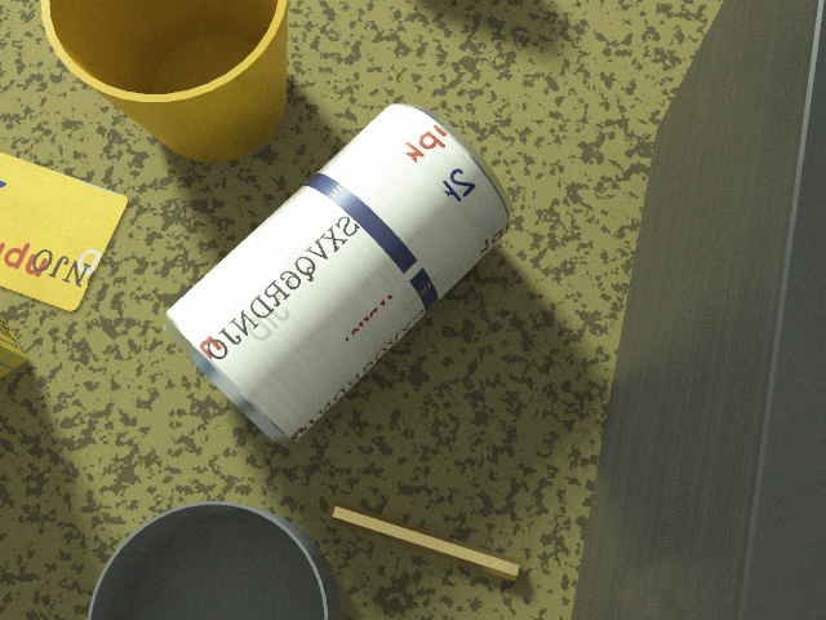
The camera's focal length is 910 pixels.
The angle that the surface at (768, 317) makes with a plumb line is 0°.
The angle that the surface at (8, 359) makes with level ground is 90°.
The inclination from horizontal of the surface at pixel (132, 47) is 80°.
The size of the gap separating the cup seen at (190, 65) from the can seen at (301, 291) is 36 mm.
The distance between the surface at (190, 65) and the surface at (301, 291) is 149 mm.
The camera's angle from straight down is 15°.
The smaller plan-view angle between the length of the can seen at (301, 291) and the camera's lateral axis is 45°.
